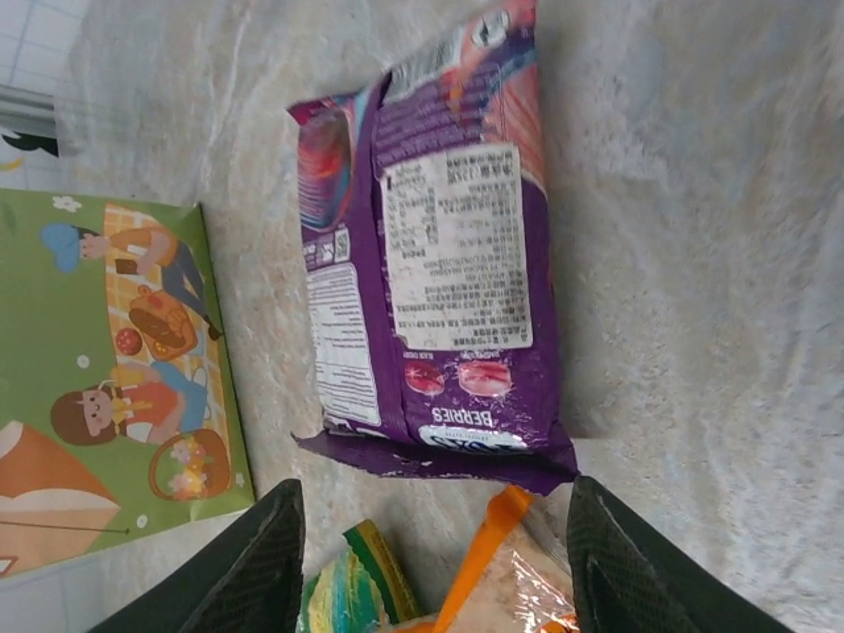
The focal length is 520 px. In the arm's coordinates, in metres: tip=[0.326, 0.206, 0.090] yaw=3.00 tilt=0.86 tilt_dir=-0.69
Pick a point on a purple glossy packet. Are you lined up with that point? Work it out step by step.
Purple glossy packet: at (435, 264)
Spot straight below the gripper: (628, 425)
Error right in the image ≈ -0.048 m
Error up in the image ≈ 0.049 m
Image right, in the arm's axes = (cos(yaw), sin(yaw)) = (cos(3.00), sin(3.00)) = (-0.990, 0.141)
Image up, in the arm's axes = (-sin(yaw), cos(yaw)) = (-0.141, -0.990)
Move = error right × image right + error up × image up = -0.048 × (-0.990, 0.141) + 0.049 × (-0.141, -0.990) = (0.041, -0.055) m
New position = tip + move = (0.326, 0.206) + (0.041, -0.055) = (0.367, 0.151) m
Length of the move = √(0.041² + (-0.055)²) = 0.069 m
Lined up (within 0.02 m)? 0.069 ≥ 0.02, so no
